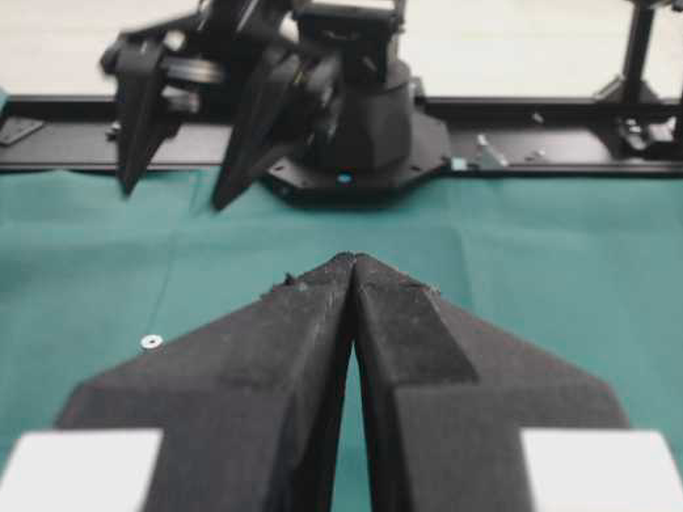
Question: Measure point (510, 193) to point (501, 369), straight line.
A: 62.1 cm
B: 32.1 cm
Answer: A

Question: How far from the camera would you say point (105, 318) is?
A: 53.1 cm
B: 30.8 cm
Answer: A

Question: Which is the more distant of point (131, 166) and point (165, 305)?
A: point (165, 305)
B: point (131, 166)
Answer: A

Question: Say the depth of point (510, 193).
A: 67.4 cm
B: 20.4 cm
C: 37.0 cm
D: 11.2 cm
Answer: A

Question: What's the depth of point (247, 253) in this frame?
A: 118.3 cm
B: 29.8 cm
C: 59.4 cm
D: 235.7 cm
Answer: C

Question: How long would a straight line from point (481, 364) to point (131, 166) be?
A: 18.2 cm
B: 36.1 cm
C: 9.1 cm
Answer: B

Question: Estimate how far point (247, 253) lies from point (105, 318) in the physical scene.
A: 3.4 cm
B: 6.2 cm
C: 11.2 cm
Answer: C

Question: What distance separates point (481, 364) from the camera?
A: 21.1 cm
B: 4.0 cm
C: 6.9 cm
D: 12.1 cm
Answer: C

